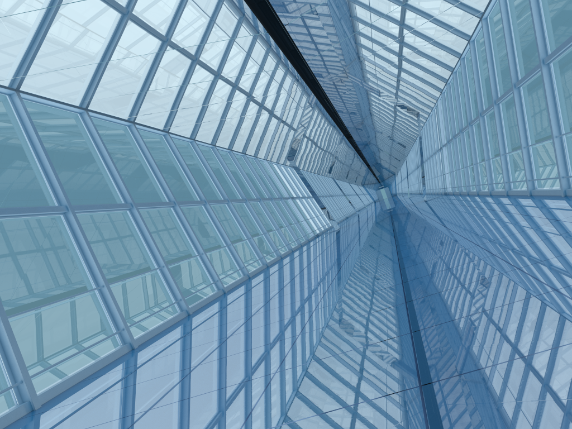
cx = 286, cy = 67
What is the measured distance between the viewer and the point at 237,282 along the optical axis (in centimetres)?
1154

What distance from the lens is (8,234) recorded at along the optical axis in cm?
4142

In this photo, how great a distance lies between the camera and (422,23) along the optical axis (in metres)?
10.3

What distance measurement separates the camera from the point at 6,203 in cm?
4246

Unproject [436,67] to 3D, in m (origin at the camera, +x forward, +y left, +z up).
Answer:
(15.86, -5.05, -0.01)

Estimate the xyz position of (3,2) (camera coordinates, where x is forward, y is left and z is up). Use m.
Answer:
(5.09, 3.05, 0.70)

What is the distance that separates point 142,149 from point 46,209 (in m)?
4.77

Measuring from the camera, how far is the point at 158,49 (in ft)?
23.0

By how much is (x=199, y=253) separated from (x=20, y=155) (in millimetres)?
39868

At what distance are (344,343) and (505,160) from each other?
9.74m

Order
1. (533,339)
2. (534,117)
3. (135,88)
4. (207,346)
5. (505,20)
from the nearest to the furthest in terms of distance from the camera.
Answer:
(533,339), (207,346), (135,88), (505,20), (534,117)

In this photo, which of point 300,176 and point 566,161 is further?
point 300,176

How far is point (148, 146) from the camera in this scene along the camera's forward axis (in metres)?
36.8

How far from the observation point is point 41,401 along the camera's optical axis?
16.3ft

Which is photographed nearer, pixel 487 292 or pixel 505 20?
pixel 487 292

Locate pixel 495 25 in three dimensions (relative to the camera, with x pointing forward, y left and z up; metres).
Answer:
(30.24, -13.41, 2.63)

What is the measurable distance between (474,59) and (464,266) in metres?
10.7

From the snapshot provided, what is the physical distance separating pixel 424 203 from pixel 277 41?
1666cm

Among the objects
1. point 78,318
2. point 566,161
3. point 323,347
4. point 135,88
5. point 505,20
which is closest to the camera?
point 323,347

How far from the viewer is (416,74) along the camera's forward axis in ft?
49.8

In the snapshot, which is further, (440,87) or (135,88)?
(440,87)

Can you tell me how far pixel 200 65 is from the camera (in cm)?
799

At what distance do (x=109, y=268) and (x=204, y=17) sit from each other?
3506cm
